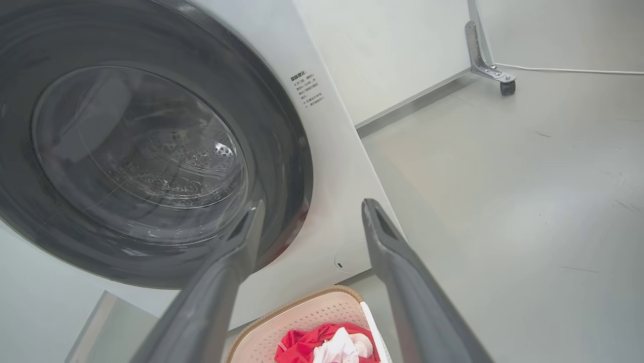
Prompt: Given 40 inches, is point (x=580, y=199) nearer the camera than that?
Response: yes

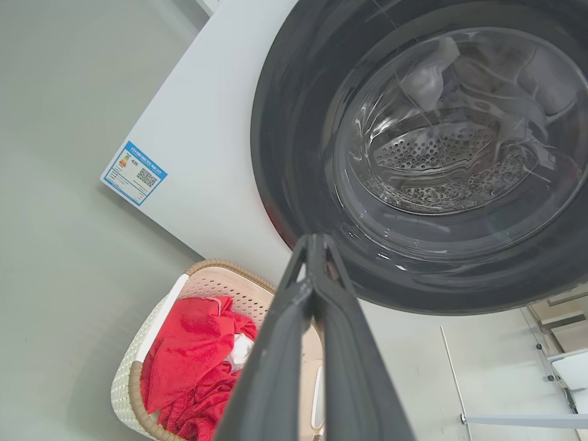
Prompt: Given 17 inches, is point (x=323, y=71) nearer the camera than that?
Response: yes

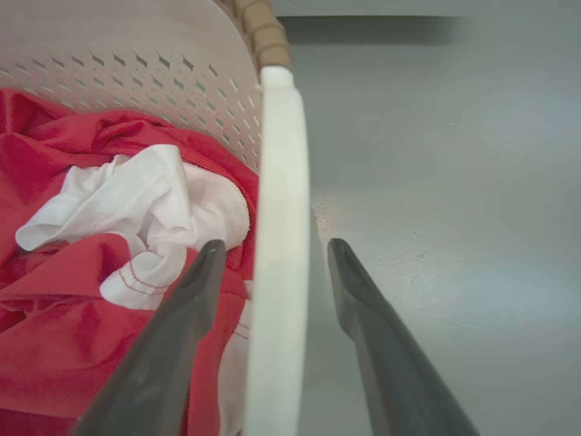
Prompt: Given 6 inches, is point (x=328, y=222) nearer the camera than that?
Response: no

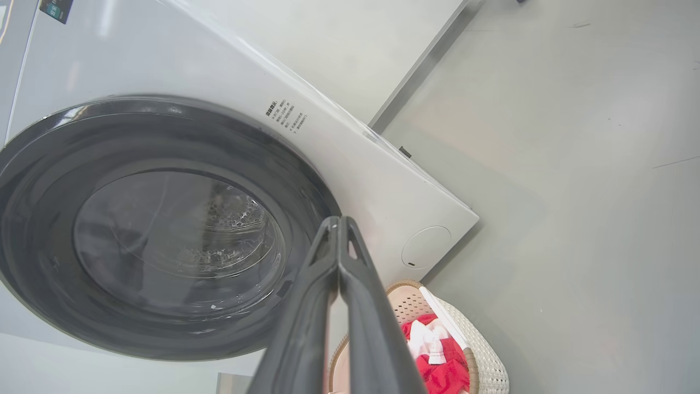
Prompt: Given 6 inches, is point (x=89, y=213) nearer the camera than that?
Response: no

